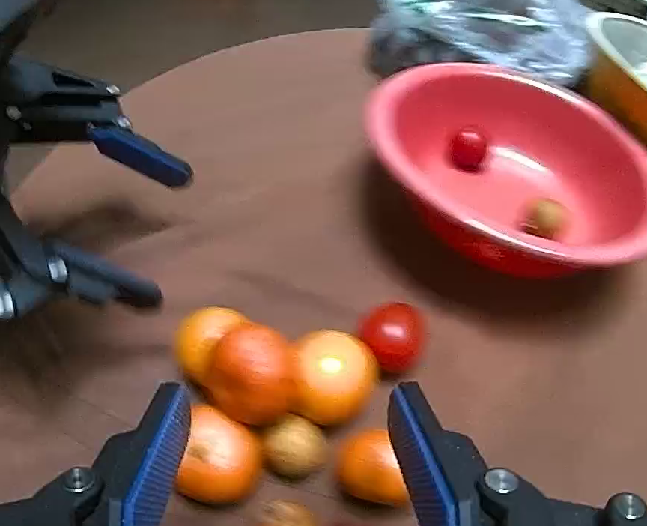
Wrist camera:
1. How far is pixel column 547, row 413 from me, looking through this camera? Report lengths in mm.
It's roughly 197mm from the lens.
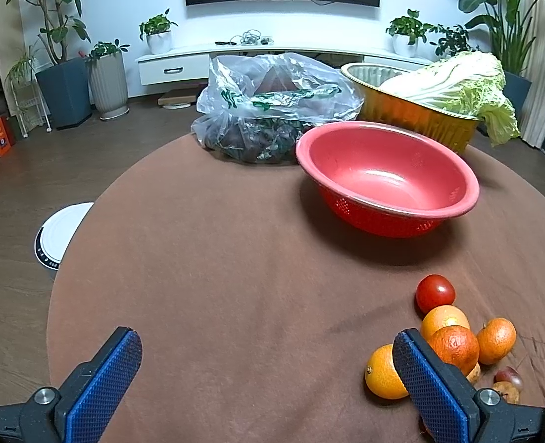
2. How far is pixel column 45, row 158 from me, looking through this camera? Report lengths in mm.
It's roughly 1622mm from the lens.
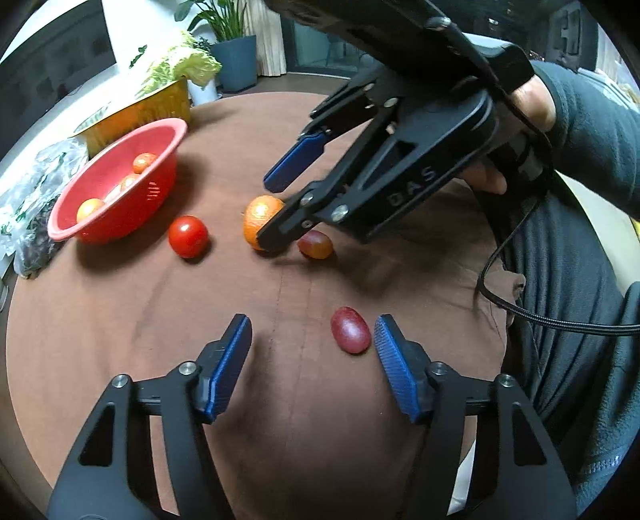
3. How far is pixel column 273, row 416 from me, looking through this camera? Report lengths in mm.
It's roughly 110mm from the lens.
